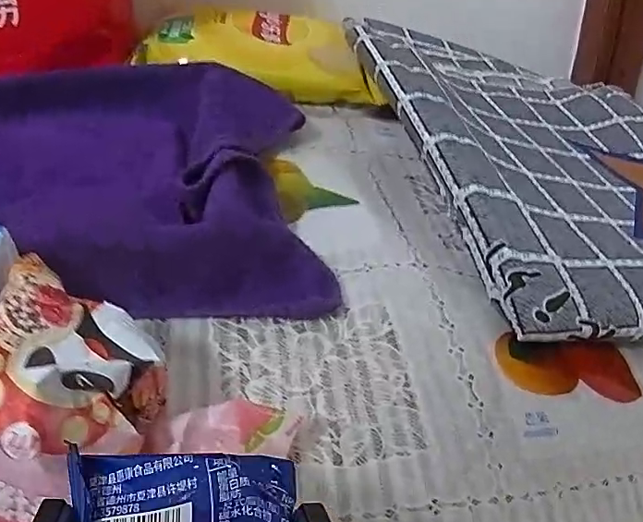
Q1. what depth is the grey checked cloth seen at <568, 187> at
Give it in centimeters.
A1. Approximately 33.6 centimeters.

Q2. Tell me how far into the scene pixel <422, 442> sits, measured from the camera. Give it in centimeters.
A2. Approximately 20.0 centimeters.

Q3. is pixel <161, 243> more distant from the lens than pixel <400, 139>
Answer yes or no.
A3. No.

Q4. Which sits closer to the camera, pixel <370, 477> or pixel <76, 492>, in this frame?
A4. Pixel <76, 492>.

